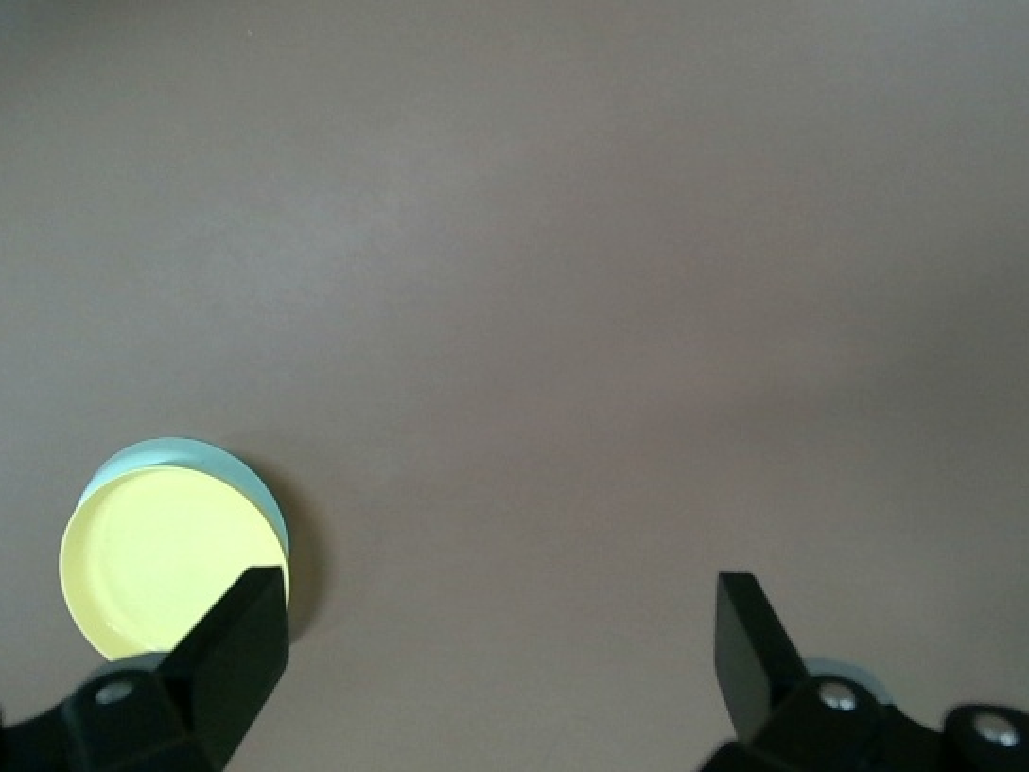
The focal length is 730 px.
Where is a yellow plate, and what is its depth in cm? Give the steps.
Position in the image: (159, 543)
Endpoints: (68, 604), (252, 503)
Size in pixels = sqrt((252 - 68)^2 + (604 - 503)^2) = 210 px
True size: about 17.8 cm
Distance = focal length * true size / size in pixels = 730 * 17.8 / 210 = 61.9 cm
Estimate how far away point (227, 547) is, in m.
0.599
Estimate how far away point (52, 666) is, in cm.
63.9
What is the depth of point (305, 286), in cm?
57.6
